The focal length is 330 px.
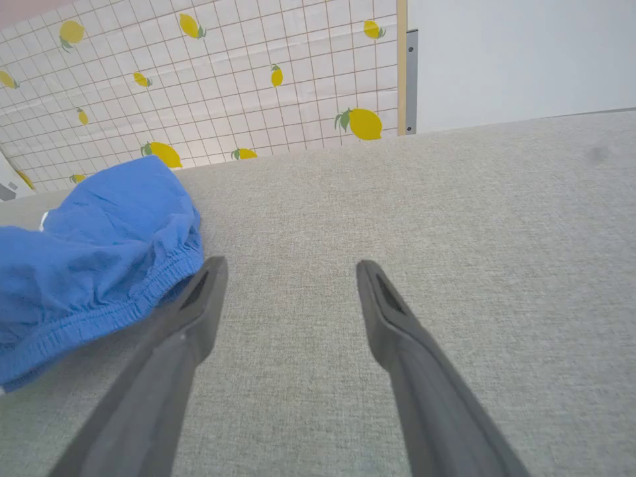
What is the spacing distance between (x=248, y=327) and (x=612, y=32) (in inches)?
47.02

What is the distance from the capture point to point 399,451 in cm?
13.6

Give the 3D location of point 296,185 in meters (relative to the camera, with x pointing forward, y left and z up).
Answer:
(0.316, 0.021, 0.051)

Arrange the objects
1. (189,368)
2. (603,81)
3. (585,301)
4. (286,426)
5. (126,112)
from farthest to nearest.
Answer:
(603,81)
(126,112)
(585,301)
(286,426)
(189,368)

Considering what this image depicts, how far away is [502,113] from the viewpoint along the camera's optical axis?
3.301 feet

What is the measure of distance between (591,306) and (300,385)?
0.490ft

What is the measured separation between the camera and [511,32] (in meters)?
0.883

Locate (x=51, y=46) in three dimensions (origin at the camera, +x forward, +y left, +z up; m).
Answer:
(0.757, 0.693, 0.504)

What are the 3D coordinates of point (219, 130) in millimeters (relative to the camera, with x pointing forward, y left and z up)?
(890, 274, 302)

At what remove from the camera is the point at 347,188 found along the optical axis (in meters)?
0.295

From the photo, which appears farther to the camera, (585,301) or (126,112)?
(126,112)

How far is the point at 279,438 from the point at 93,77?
3.366ft

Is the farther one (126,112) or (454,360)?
(126,112)

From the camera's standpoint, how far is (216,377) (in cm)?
16.8

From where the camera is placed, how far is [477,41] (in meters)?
0.898

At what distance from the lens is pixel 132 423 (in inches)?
2.10

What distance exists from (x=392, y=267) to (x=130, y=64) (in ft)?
2.988

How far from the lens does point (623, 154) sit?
288 mm

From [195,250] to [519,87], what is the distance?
42.50 inches

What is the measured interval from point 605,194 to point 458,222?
104 mm

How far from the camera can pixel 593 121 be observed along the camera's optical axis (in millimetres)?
353

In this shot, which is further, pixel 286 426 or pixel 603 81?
pixel 603 81

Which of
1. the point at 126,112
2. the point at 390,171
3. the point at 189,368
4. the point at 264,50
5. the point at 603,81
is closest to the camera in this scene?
the point at 189,368
